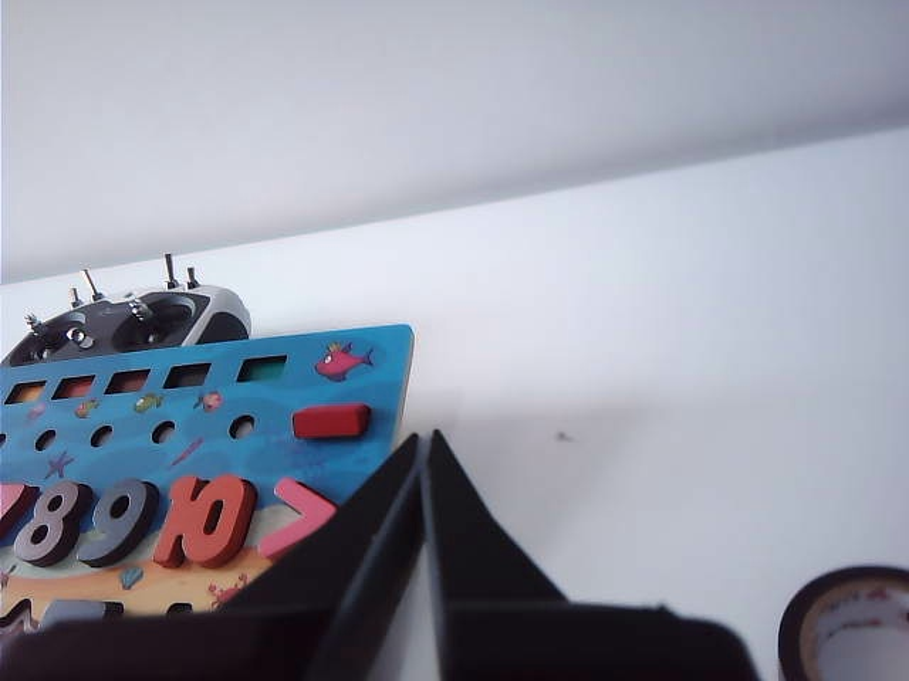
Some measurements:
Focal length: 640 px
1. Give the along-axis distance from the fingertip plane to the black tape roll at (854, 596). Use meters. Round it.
The along-axis distance from the fingertips to the black tape roll at (854, 596) works out to 0.03 m.
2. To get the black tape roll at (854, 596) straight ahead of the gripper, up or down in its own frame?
For pointing at the black tape roll at (854, 596), the required vertical shift in the gripper frame is down.
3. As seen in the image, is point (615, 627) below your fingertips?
Yes.
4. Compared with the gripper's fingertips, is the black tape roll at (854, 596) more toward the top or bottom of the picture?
The black tape roll at (854, 596) is nearer the bottom of the picture than the gripper's fingertips.
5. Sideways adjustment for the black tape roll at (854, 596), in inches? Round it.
The left-right offset of the black tape roll at (854, 596) with respect to the end effector is 5 in to the right.
